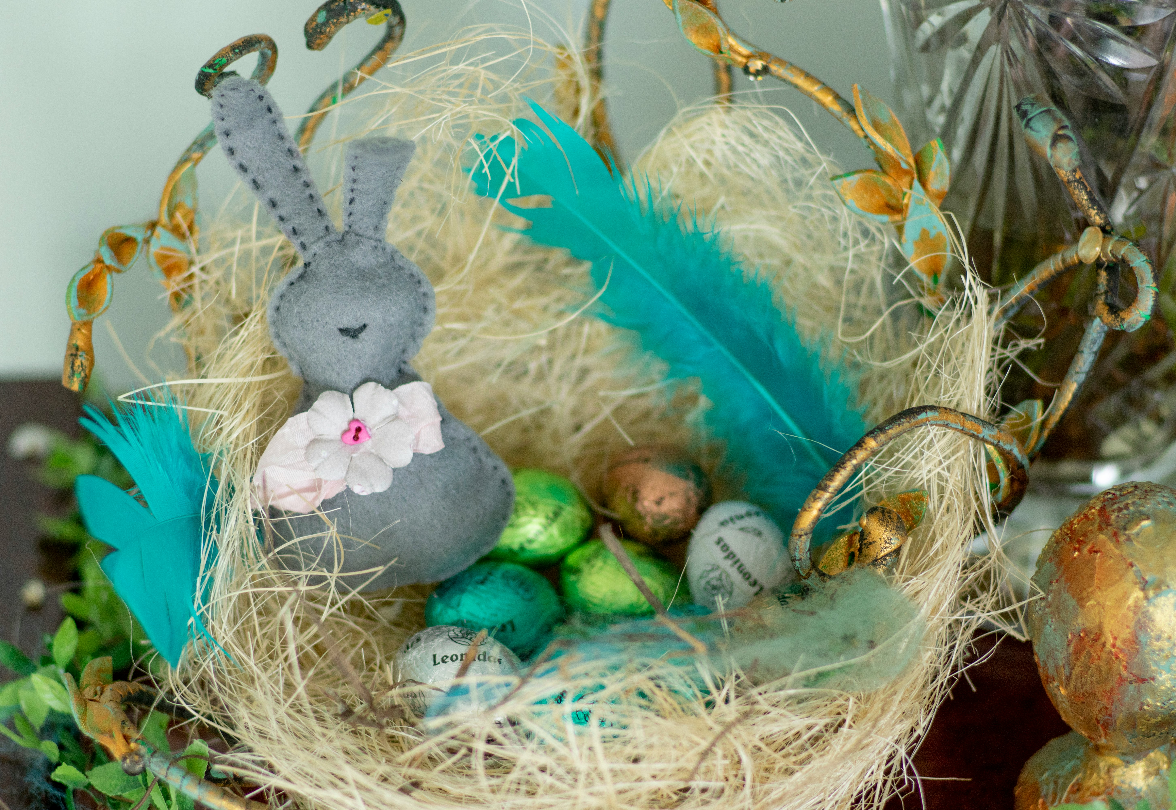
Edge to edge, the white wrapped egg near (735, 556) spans 2.5 cm.
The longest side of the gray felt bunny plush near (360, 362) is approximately 12.4 cm.
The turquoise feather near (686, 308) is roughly 3.4 cm across.
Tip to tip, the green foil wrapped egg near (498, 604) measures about 3.4 cm.
